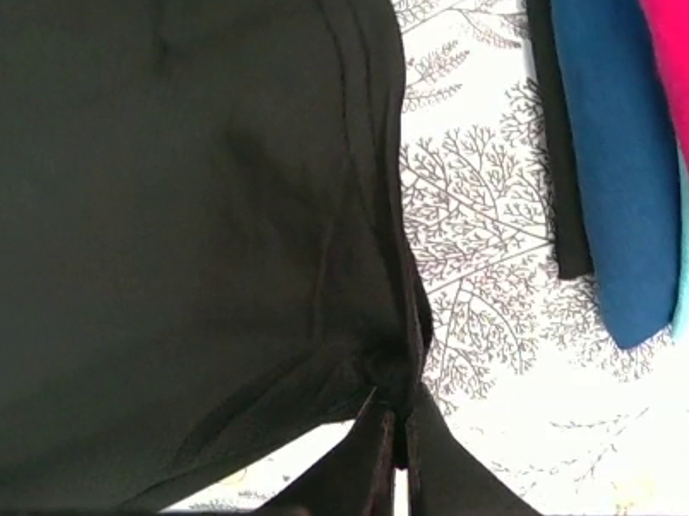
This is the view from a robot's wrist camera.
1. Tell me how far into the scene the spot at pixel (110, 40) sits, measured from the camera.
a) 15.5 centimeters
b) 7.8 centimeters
a) 15.5 centimeters
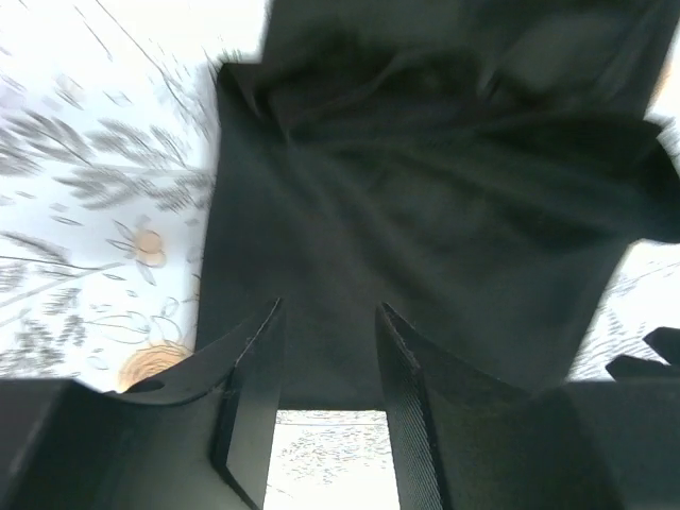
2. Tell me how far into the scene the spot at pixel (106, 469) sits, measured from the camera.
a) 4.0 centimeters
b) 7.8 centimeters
a) 4.0 centimeters
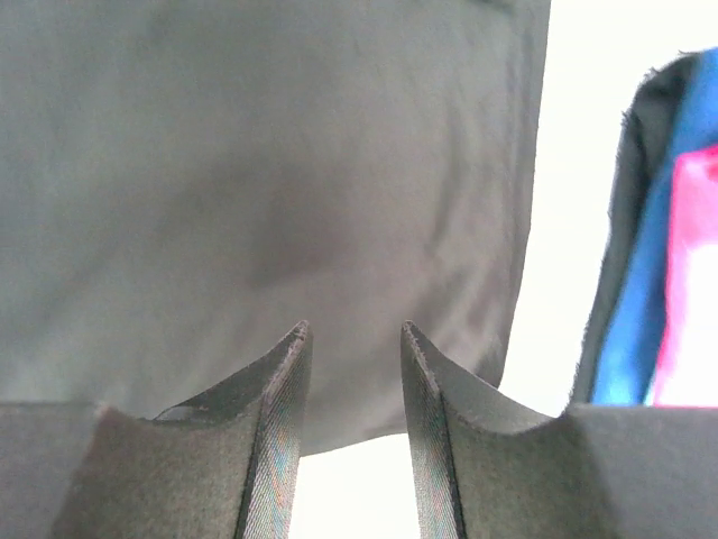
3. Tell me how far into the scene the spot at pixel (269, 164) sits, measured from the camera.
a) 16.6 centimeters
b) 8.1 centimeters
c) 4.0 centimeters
a) 16.6 centimeters
